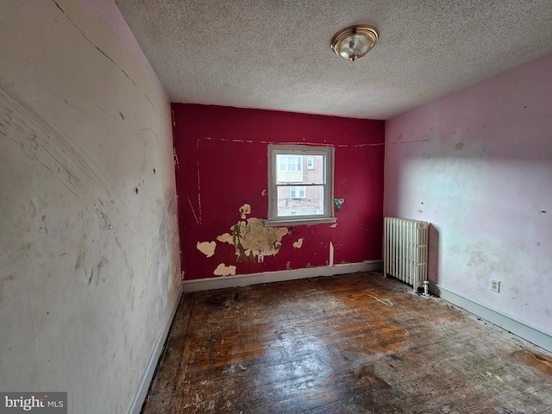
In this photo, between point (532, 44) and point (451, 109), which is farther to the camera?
point (451, 109)

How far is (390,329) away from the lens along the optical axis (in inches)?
82.0

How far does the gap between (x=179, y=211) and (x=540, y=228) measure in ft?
11.4

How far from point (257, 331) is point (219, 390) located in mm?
645

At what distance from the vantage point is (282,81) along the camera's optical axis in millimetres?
2141

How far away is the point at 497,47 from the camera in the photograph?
1.63 metres

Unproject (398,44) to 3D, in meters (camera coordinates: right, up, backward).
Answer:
(0.86, 1.15, -1.58)

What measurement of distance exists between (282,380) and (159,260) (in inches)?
52.9

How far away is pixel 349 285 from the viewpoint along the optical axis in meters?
3.03

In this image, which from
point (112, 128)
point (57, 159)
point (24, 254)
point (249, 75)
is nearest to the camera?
point (24, 254)

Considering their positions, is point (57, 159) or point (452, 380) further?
point (452, 380)

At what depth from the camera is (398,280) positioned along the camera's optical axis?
313 cm

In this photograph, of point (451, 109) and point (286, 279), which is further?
point (286, 279)

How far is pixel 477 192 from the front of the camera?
2250 millimetres

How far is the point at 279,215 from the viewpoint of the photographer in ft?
10.3

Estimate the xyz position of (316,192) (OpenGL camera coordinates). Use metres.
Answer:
(0.60, 0.21, -3.29)

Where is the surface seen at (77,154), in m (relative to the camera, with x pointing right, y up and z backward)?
(-0.79, 0.21, -0.88)

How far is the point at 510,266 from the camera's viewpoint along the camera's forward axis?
2002 mm

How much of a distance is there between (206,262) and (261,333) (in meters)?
1.23

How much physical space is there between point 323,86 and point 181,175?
191cm

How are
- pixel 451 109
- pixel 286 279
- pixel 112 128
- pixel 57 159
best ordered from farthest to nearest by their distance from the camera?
pixel 286 279 > pixel 451 109 > pixel 112 128 > pixel 57 159

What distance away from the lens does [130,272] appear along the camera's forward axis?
4.38 ft

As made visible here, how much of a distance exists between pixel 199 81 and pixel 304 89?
1.03 meters
